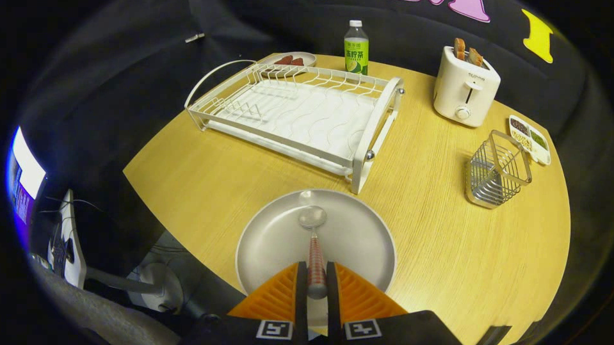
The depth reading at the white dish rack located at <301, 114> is 41cm.
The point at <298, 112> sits 42cm from the camera.
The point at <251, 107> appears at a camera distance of 47cm.
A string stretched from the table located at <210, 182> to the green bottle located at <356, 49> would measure 45cm.
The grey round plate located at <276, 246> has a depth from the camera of 25cm.
